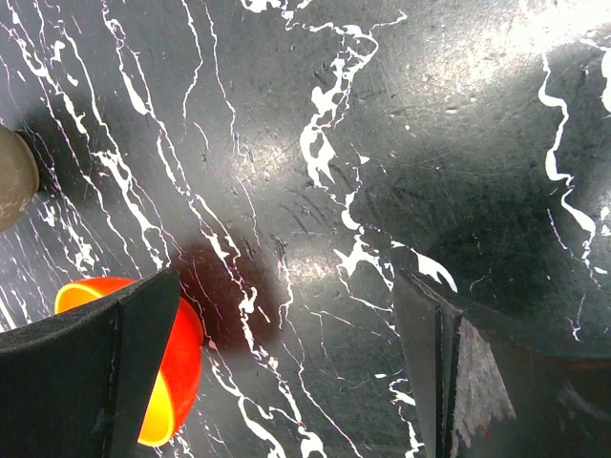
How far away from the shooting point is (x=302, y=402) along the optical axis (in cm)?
22.8

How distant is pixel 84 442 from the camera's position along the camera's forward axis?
89 mm

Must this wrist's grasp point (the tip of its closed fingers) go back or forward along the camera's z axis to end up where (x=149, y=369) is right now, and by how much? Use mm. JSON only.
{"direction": "back", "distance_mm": 26}

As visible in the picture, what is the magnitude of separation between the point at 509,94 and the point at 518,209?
39mm

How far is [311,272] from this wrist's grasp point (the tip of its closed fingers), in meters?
0.043

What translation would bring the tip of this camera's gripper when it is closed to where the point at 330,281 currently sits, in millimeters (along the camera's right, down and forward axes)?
(20, 8, 36)

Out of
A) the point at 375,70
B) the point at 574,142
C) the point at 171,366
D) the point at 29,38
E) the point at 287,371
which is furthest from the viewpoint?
the point at 29,38

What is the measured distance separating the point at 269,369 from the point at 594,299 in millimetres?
174

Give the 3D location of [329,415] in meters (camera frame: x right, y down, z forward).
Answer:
(0.014, 0.107, 0.219)

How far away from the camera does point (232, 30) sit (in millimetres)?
169

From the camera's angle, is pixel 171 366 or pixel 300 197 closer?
pixel 300 197

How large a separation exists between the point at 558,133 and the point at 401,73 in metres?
0.056

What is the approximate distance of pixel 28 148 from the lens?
303 millimetres

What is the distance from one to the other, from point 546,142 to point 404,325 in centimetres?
7.6

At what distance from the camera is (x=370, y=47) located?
13.9 centimetres

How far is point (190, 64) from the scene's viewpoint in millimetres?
188

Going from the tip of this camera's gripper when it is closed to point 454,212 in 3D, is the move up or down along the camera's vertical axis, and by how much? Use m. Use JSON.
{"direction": "up", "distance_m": 0.024}

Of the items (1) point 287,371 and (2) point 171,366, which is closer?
(2) point 171,366

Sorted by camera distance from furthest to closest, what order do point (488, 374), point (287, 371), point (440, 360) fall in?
point (287, 371) → point (440, 360) → point (488, 374)

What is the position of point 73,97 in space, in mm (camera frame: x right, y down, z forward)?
(-158, -91, 251)

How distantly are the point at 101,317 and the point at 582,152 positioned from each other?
0.489 ft

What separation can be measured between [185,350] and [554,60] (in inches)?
8.48

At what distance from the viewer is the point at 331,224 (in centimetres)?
17.4

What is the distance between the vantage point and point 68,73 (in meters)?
0.245

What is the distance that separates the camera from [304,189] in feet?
0.578

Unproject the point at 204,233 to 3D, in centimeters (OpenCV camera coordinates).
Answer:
(-6.1, 0.0, 22.4)

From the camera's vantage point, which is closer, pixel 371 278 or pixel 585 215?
pixel 585 215
